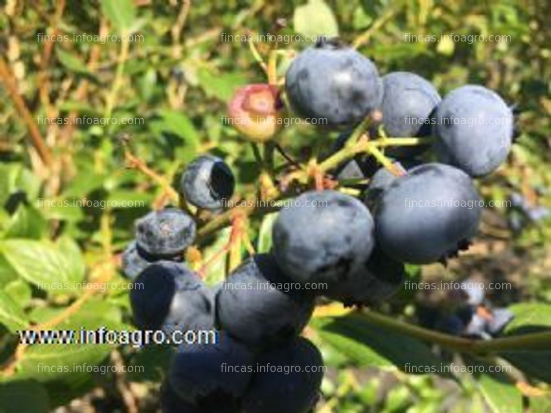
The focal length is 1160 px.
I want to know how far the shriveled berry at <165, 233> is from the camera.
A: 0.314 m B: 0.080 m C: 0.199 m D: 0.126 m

C

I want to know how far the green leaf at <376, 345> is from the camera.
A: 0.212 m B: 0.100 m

A

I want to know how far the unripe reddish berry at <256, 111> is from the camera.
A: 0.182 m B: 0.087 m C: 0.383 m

A

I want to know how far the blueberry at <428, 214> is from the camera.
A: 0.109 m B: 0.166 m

B

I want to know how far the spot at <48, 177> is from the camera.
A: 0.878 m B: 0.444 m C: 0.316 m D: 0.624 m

C

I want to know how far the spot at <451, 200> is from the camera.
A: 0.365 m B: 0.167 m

B

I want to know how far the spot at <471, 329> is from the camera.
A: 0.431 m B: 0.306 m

B

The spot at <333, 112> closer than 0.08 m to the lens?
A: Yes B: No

B

